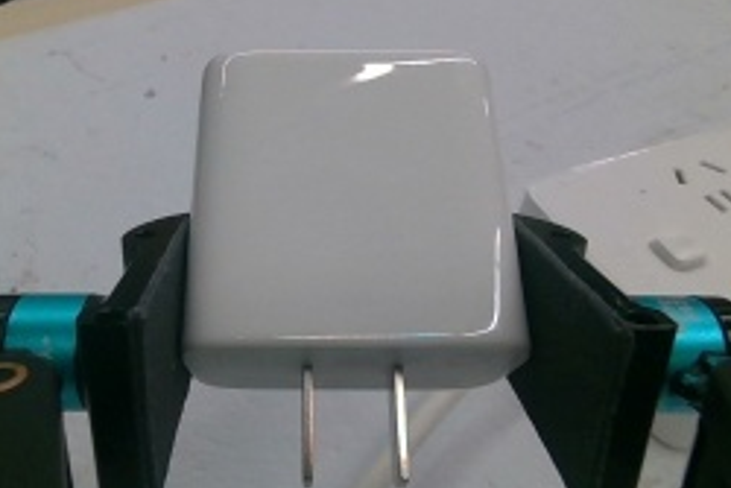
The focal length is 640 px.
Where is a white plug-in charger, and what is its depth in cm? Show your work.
Position in the image: (355, 284)
Endpoints: (188, 268), (516, 268)
Span in the image = 516 - 188 = 328 px
Actual span ≈ 5.0 cm
Distance = focal length · actual span / span in the image = 640 · 5.0 / 328 = 9.8 cm
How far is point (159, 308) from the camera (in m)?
0.085
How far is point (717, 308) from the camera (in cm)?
8.3
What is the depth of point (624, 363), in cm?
7.4
